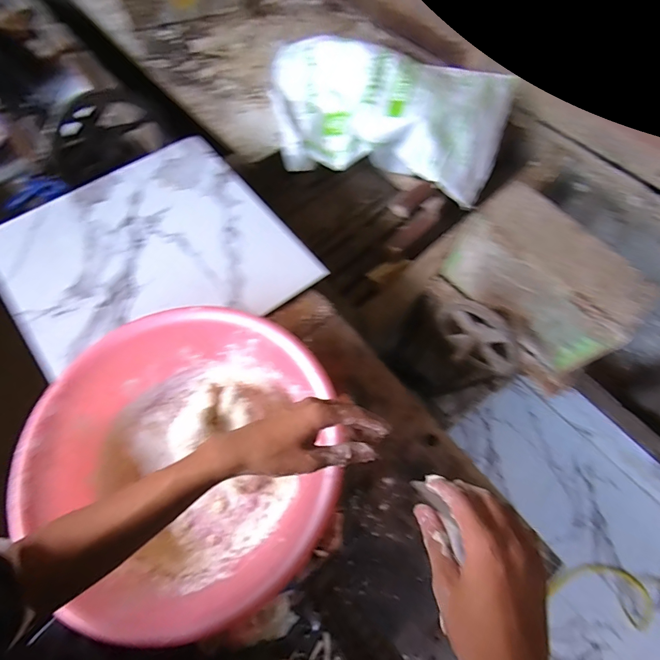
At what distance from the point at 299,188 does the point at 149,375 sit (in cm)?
91.1

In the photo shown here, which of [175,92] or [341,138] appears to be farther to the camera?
[175,92]

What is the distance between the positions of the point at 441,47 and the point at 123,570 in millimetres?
1770

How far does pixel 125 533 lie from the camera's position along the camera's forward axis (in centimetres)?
34.6

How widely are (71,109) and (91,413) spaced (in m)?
0.655

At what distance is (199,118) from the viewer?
1296mm

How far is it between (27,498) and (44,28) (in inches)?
73.64

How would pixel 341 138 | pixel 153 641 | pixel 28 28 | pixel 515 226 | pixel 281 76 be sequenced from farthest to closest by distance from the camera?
pixel 28 28 → pixel 281 76 → pixel 341 138 → pixel 515 226 → pixel 153 641

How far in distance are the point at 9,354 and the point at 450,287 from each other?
5.470 ft

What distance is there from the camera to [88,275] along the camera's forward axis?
0.776m

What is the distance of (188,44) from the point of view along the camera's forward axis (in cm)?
151.4

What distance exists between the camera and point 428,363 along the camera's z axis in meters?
1.163

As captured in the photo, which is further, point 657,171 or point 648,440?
point 648,440

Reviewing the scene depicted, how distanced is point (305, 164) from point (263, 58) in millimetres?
642

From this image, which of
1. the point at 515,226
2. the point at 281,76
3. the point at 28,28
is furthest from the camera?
the point at 28,28

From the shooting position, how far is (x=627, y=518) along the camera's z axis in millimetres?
1417

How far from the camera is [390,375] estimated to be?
733mm

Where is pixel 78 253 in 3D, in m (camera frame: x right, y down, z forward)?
(-0.498, -0.152, 0.796)

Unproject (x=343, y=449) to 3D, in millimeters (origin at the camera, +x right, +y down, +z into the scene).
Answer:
(13, 116, 393)

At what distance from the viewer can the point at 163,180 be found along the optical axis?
89.4cm

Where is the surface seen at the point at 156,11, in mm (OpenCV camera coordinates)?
(-637, -1171, 1481)

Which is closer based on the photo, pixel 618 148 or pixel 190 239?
pixel 190 239

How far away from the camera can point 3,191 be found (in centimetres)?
127.1
